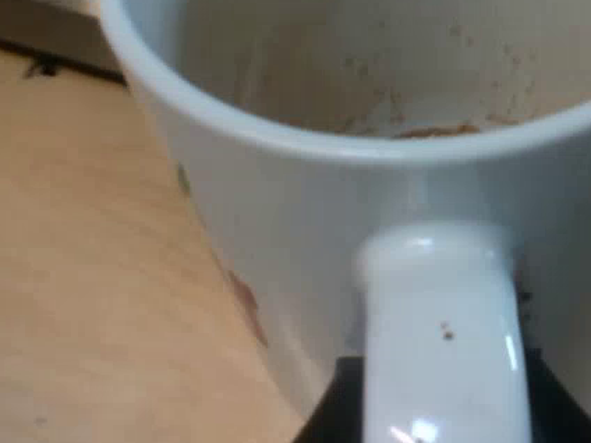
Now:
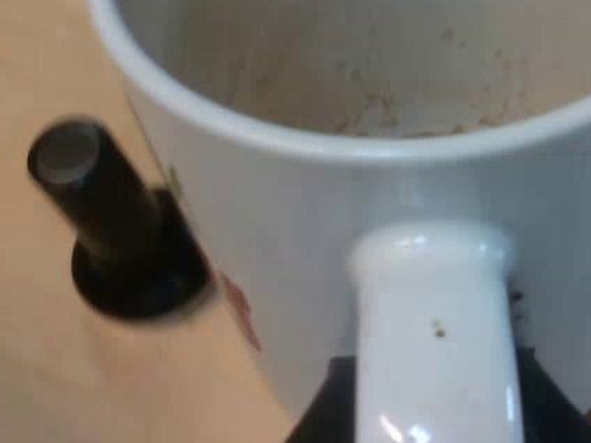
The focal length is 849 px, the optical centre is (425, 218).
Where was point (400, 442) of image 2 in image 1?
moved
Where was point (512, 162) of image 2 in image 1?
moved
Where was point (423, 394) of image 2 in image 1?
moved
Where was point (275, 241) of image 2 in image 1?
moved
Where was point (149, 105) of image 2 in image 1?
moved
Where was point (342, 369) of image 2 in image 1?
on the gripper
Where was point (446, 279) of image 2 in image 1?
moved
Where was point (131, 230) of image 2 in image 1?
out of view
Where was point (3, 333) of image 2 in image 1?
out of view
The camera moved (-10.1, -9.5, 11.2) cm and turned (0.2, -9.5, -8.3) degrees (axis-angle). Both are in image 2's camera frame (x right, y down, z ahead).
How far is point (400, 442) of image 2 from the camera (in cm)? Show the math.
Match in image 1: it moved, so can't triangulate
Depth by eye ≈ 7.8 cm
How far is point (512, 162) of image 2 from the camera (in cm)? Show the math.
Match in image 1: it moved, so can't triangulate
Depth by eye ≈ 8.8 cm
